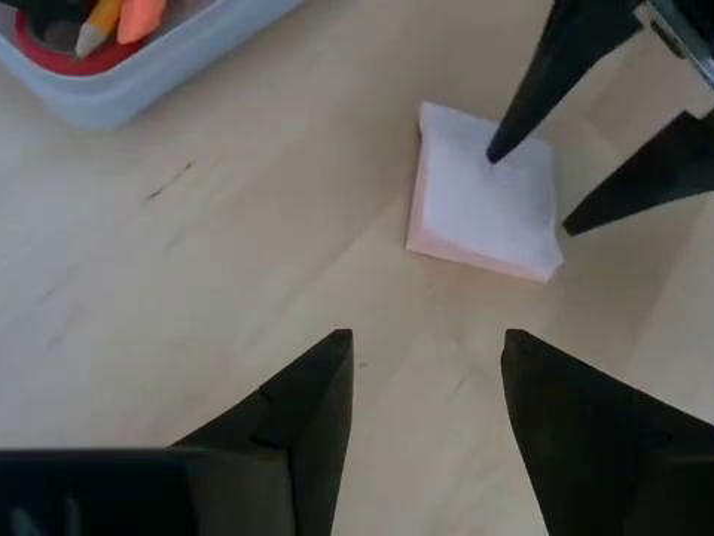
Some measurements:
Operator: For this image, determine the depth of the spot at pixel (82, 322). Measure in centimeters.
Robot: That's 17.1 cm.
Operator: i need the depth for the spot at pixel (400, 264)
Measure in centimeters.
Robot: 21.7 cm, roughly.
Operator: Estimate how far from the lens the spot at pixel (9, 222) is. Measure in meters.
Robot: Around 0.172 m.
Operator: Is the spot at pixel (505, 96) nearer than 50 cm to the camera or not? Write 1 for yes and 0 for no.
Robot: 1
